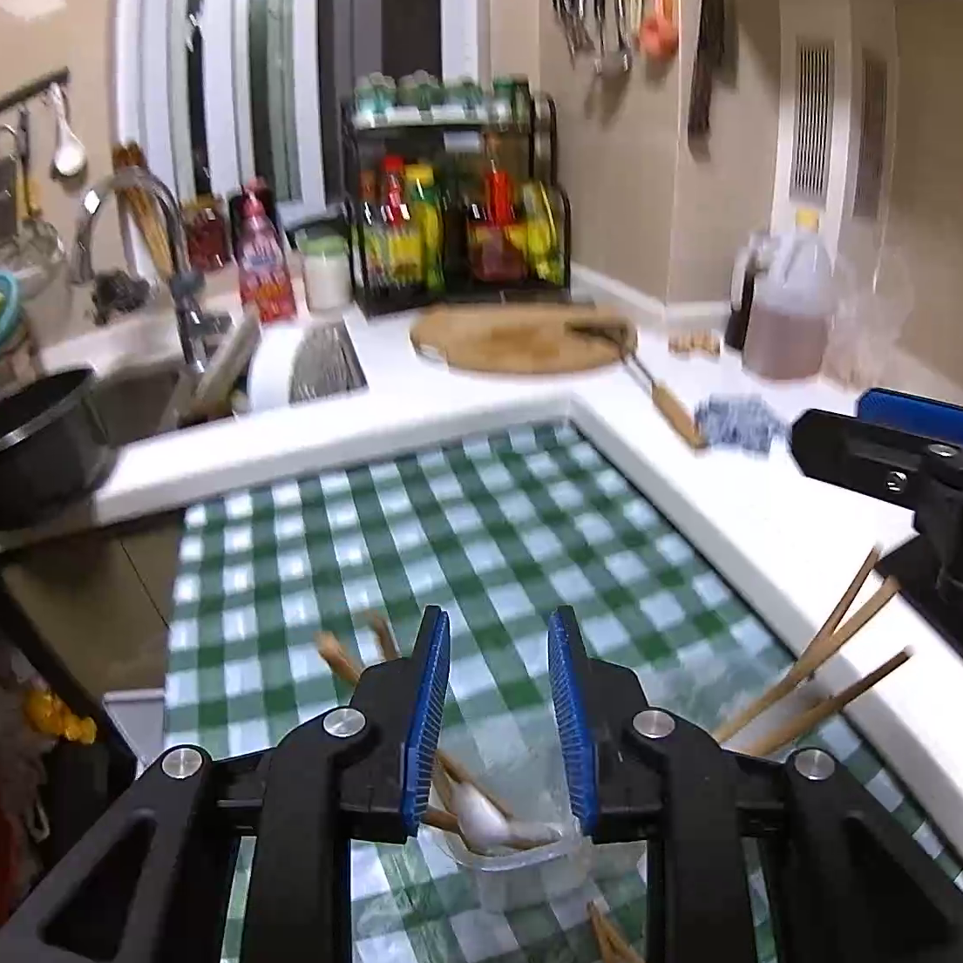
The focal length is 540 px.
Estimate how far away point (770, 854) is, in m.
0.061
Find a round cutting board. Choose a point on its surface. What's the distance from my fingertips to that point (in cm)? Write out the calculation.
Where the fingertips would meet: at (499, 626), depth ≈ 13.1 cm
Round cutting board: at (516, 338), depth ≈ 76.8 cm
Ahead = object depth − fingertip depth = 76.8 − 13.1 = 63.7 cm
Right of the fingertips ≈ 2.3 cm
Down from the fingertips ≈ -25.2 cm
Straight-line distance = √(ahead² + right² + down²) = √(63.7² + 2.3² + (-25.2)²) = 68.5 cm
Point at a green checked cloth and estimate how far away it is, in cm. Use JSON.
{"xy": [506, 527], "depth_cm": 52.6}
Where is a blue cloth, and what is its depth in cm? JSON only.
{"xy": [729, 421], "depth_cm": 54.1}
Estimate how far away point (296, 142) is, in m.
0.902
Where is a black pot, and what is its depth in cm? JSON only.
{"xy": [42, 476], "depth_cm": 41.0}
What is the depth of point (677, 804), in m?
0.061
